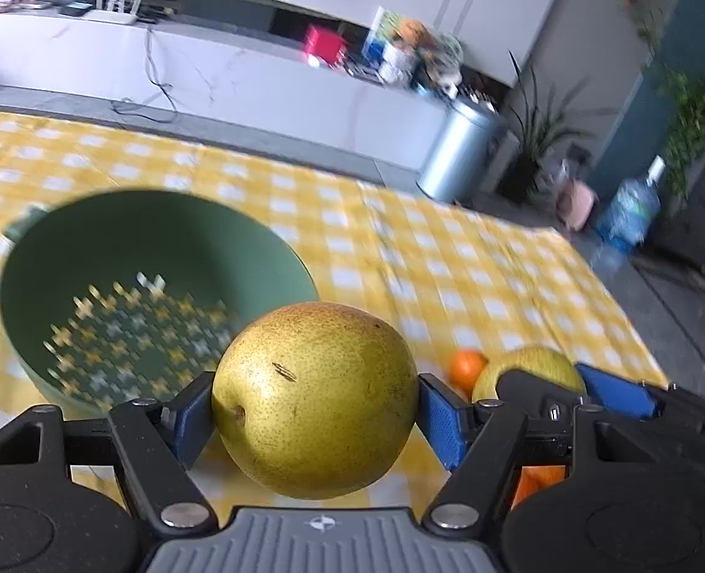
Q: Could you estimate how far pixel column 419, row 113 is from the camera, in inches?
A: Roughly 69.6 in from the viewpoint.
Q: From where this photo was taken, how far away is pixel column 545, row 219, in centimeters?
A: Roughly 213.6 cm from the viewpoint.
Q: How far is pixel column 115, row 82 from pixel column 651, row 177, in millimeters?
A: They're about 2684 mm apart.
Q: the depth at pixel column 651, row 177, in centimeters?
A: Maybe 215.7 cm.
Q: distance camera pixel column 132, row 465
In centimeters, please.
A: Roughly 7.1 cm.
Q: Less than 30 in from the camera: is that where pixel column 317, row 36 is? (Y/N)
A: N
